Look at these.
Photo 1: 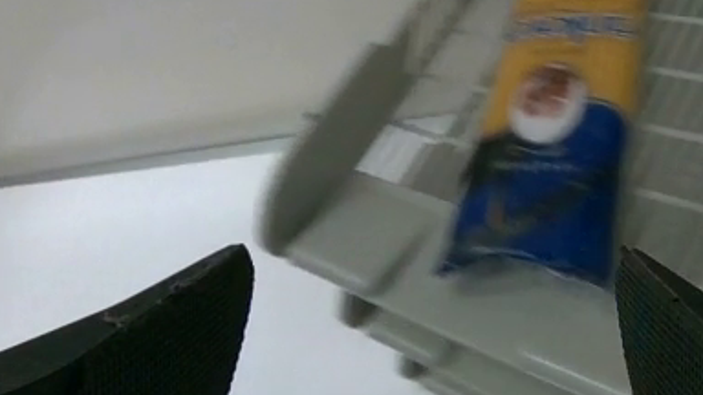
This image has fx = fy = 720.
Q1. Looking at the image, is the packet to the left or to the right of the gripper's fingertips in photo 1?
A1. Right

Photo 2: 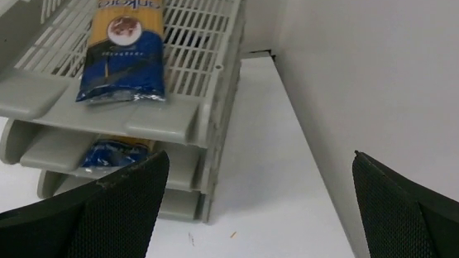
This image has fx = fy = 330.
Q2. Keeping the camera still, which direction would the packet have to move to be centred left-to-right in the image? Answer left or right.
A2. Right

